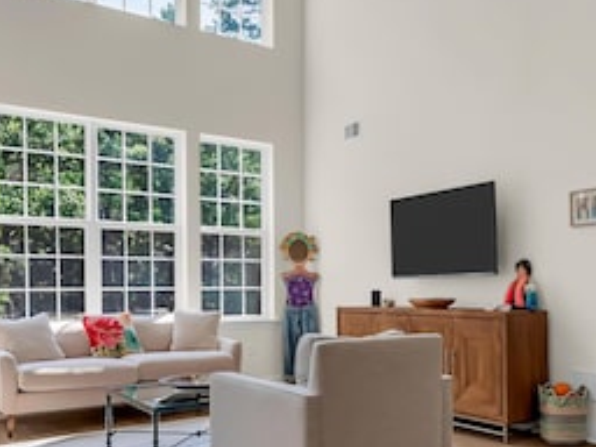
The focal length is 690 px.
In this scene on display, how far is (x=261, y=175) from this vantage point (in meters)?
7.33

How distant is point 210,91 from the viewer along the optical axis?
699cm

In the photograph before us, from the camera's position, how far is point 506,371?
4.28 metres

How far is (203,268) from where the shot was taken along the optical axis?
22.7 ft

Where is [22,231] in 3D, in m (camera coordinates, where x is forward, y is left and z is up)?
(6.08, 2.24, -0.10)

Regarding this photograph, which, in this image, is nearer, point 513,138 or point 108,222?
point 513,138

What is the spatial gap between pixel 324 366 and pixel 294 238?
431cm

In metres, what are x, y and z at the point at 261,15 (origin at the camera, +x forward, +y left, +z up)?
(7.52, 0.33, 2.11)

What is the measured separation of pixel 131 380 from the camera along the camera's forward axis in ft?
17.3

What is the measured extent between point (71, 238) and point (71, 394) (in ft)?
5.40

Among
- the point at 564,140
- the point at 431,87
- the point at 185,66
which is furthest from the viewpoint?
the point at 185,66

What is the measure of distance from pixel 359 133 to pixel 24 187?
2921 millimetres

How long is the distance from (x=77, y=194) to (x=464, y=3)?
11.8ft

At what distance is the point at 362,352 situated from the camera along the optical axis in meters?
2.81

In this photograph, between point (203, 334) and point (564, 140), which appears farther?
point (203, 334)

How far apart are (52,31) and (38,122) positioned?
0.76 meters

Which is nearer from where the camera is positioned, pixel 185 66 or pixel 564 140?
pixel 564 140

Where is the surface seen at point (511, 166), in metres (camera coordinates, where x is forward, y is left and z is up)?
(4.93, -1.55, 0.40)

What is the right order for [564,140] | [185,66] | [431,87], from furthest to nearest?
[185,66] → [431,87] → [564,140]

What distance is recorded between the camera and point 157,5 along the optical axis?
6.91m

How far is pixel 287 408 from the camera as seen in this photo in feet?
9.05

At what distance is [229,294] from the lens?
7031mm

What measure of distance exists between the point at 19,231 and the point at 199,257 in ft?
5.08
